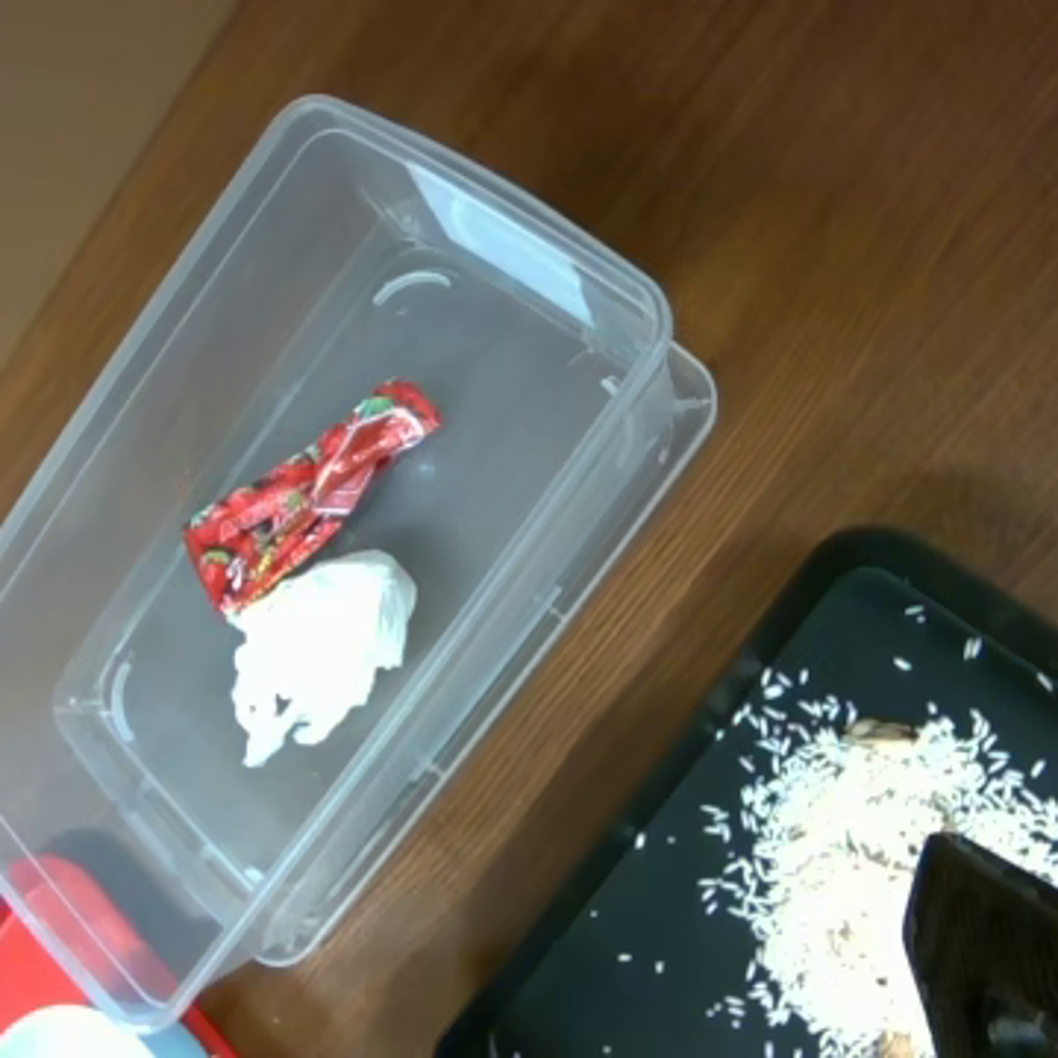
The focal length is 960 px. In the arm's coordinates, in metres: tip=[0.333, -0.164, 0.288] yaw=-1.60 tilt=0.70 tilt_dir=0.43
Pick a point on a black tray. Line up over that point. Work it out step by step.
Black tray: at (880, 603)
Spot straight below the gripper: (720, 753)
Gap right in the picture ≈ 0.061 m
Gap up in the picture ≈ 0.056 m
Picture right, in the arm's axes = (cos(yaw), sin(yaw)) = (cos(-1.60), sin(-1.60)) = (-0.029, -1.000)
Picture up, in the arm's axes = (-sin(yaw), cos(yaw)) = (1.000, -0.029)
Move = gap right · picture right + gap up · picture up = 0.061 · (-0.029, -1.000) + 0.056 · (1.000, -0.029) = (0.054, -0.063) m
Target = tip + move = (0.333, -0.164) + (0.054, -0.063) = (0.387, -0.227) m
Distance to move = √(0.054² + (-0.063)²) = 0.083 m
Lined up already (within 0.02 m)? 0.083 ≥ 0.02, so no
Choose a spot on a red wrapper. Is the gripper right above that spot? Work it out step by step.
Red wrapper: at (265, 527)
Spot straight below the gripper: (720, 753)
Gap right in the picture ≈ -0.195 m
Gap up in the picture ≈ 0.096 m
Picture right, in the arm's axes = (cos(yaw), sin(yaw)) = (cos(-1.60), sin(-1.60)) = (-0.029, -1.000)
Picture up, in the arm's axes = (-sin(yaw), cos(yaw)) = (1.000, -0.029)
Move = gap right · picture right + gap up · picture up = -0.195 · (-0.029, -1.000) + 0.096 · (1.000, -0.029) = (0.102, 0.192) m
Target = tip + move = (0.333, -0.164) + (0.102, 0.192) = (0.435, 0.028) m
Distance to move = √(0.102² + 0.192²) = 0.217 m
Lined up (within 0.02 m)? 0.217 ≥ 0.02, so no
